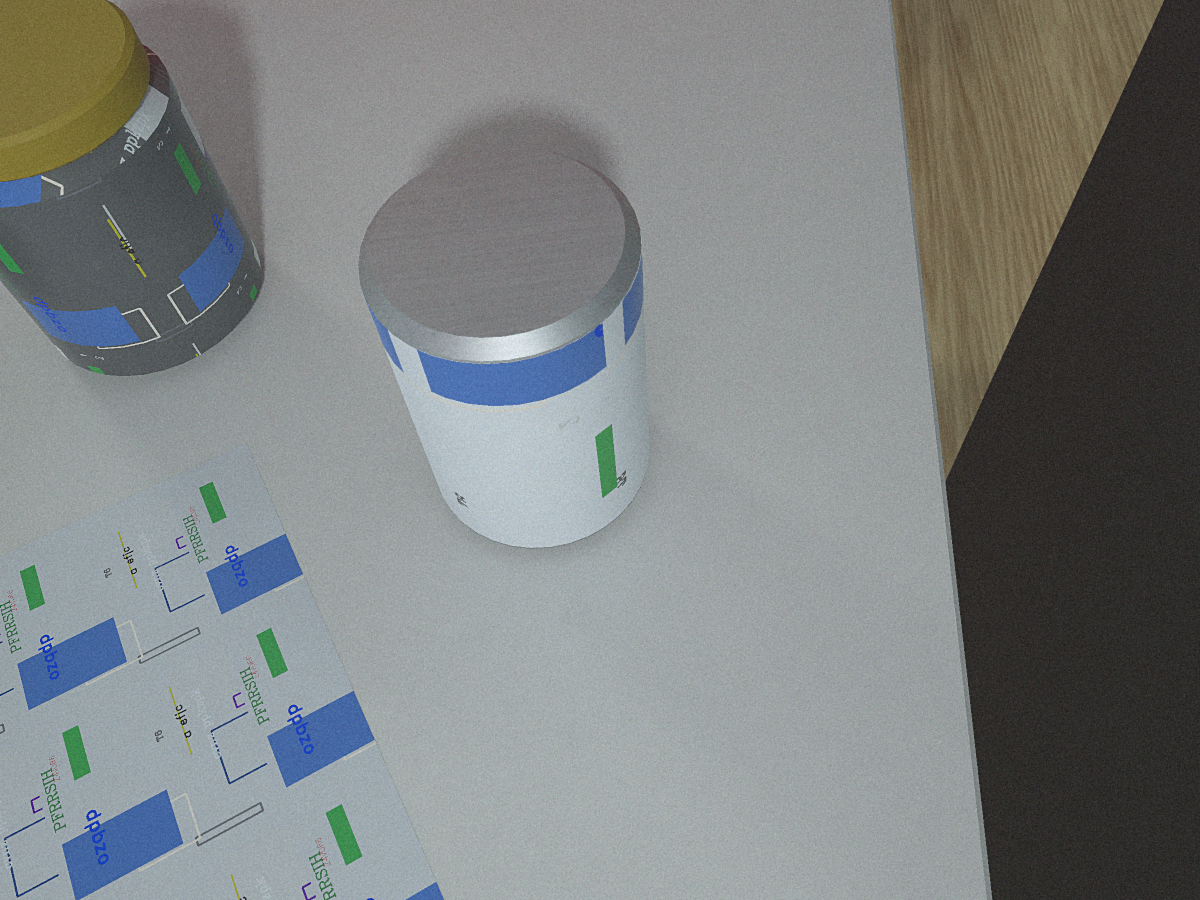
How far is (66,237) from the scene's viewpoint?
12.54 inches

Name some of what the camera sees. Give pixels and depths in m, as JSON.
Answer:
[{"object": "can", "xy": [517, 339], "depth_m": 0.245}]

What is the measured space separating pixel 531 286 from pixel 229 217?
0.572ft

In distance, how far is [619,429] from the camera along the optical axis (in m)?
0.30

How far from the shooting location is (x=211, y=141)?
45.3 cm

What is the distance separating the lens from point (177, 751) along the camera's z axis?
12.12 inches

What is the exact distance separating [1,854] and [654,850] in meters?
0.19

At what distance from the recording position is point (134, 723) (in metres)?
0.31

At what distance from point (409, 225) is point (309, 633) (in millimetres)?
138

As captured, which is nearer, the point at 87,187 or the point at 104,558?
the point at 87,187

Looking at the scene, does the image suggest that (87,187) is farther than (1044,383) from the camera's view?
No

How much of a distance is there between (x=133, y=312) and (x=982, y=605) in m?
0.62

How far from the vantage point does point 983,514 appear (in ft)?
2.49

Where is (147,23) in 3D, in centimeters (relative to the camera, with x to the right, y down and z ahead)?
(-22.3, -21.0, 50.2)

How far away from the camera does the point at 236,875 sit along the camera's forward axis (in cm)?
28.8

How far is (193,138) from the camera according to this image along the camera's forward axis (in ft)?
1.13

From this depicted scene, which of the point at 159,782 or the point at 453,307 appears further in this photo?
the point at 159,782

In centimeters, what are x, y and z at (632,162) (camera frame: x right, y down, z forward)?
(1.4, -12.1, 43.0)
